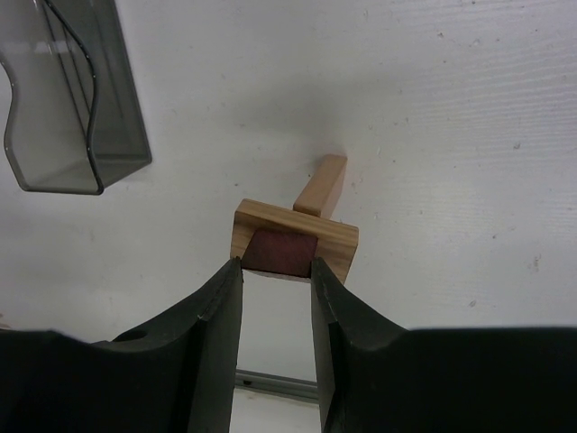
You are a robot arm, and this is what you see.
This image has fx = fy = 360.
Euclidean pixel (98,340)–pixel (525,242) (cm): 47.1
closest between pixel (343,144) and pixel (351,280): pixel (343,144)
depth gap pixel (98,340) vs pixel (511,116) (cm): 23.4
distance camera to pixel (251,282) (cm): 32.8
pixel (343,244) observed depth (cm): 16.1
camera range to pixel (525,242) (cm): 24.1
